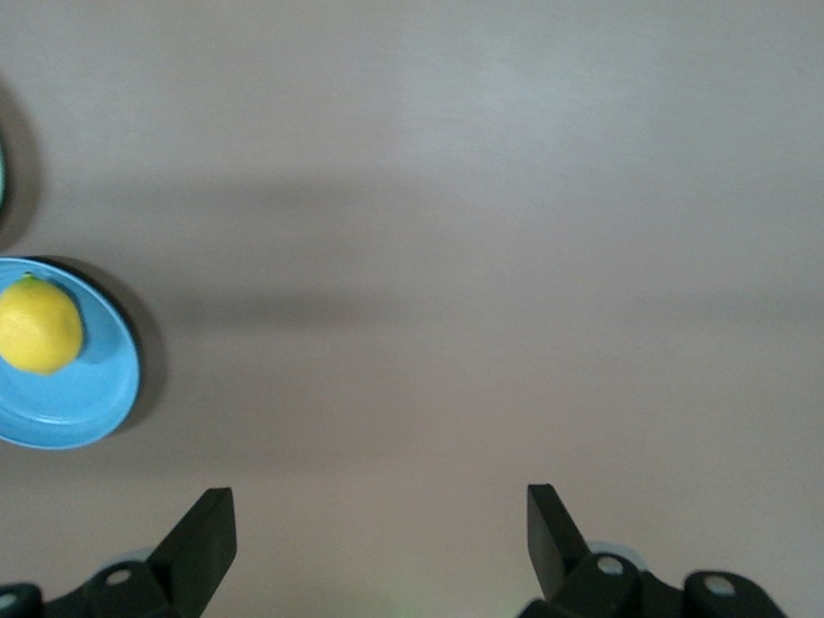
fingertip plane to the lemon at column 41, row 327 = 28 cm.
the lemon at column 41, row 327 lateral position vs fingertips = Left: 31 cm.
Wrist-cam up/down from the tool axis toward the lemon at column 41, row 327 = Up.
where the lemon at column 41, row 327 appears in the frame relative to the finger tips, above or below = Above.
